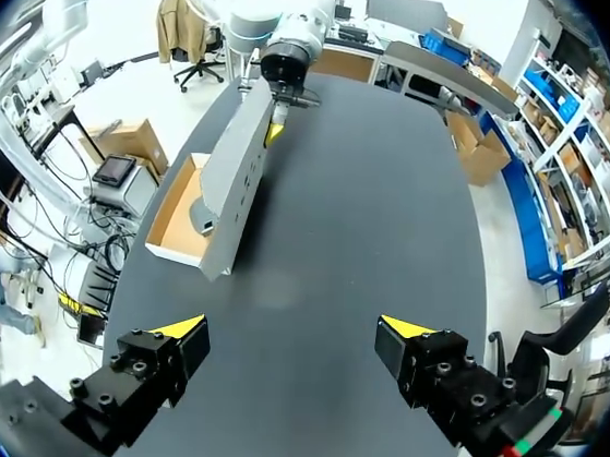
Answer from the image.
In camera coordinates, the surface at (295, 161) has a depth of 44.1 cm.
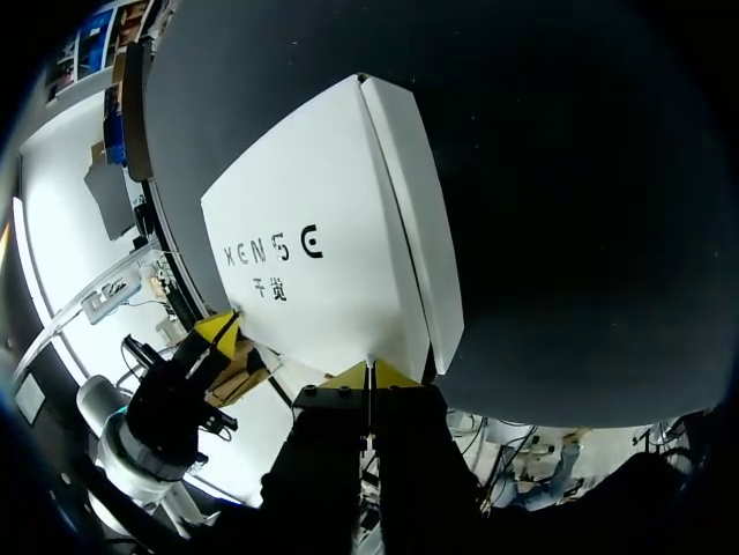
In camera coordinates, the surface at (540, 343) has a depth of 11.5 cm.
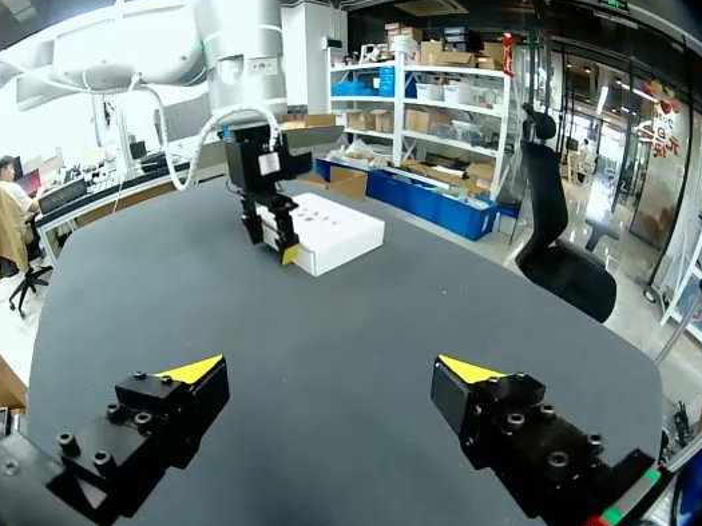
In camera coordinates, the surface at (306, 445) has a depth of 18.3 cm.
